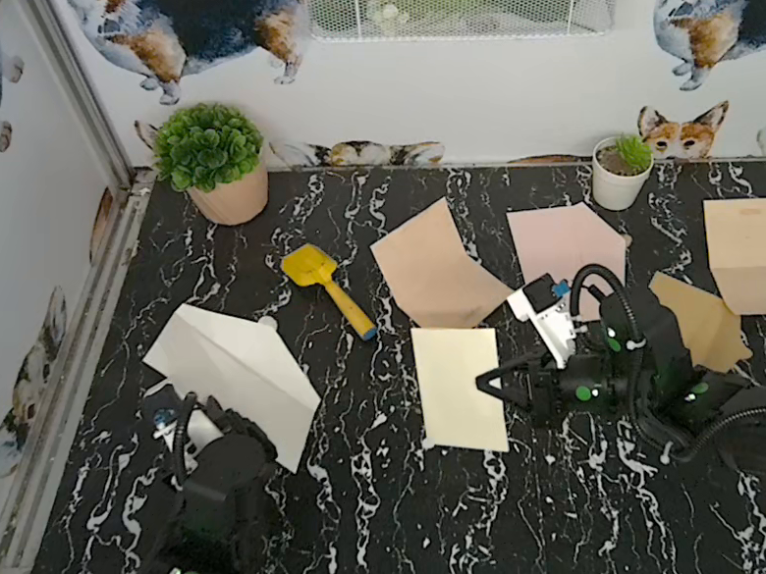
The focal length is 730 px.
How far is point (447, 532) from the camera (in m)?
0.86
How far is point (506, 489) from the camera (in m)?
0.89
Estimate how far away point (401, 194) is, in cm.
121.1
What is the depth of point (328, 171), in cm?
125.6
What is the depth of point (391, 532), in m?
0.86
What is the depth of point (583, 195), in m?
1.21
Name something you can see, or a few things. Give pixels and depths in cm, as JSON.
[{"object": "small plant in white pot", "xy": [622, 163], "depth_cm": 113.1}, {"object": "green plant in terracotta pot", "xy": [210, 153], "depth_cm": 103.6}, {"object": "yellow toy shovel", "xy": [309, 265], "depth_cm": 108.9}]
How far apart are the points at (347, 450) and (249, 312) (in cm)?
26.1
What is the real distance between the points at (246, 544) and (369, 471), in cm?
26.0
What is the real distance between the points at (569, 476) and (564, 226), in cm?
40.9
